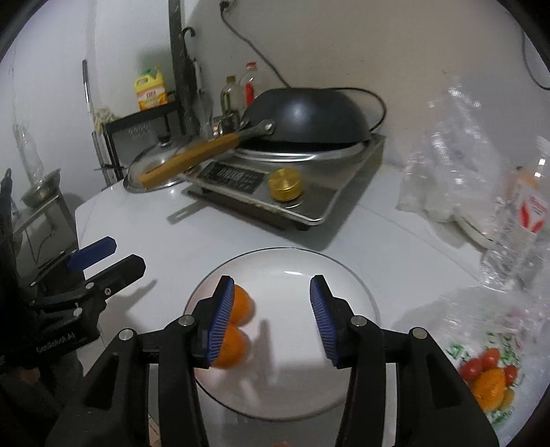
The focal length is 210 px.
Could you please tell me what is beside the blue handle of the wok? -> The wok's long handle is actually brown and wooden, not blue, and a gold-coloured knob sits near it.
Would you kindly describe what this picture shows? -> A robot gripper is held over a white tabletop with a round plate holding orange fruit-like items, with a dark wok on a cooker behind it and clear plastic bags of produce to the right.
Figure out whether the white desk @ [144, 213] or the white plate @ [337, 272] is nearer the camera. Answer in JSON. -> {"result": "white plate"}
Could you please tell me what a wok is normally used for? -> A wok is normally used for stir-frying and cooking food over heat.
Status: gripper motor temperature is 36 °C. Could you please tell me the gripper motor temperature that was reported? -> It is 36 °C.
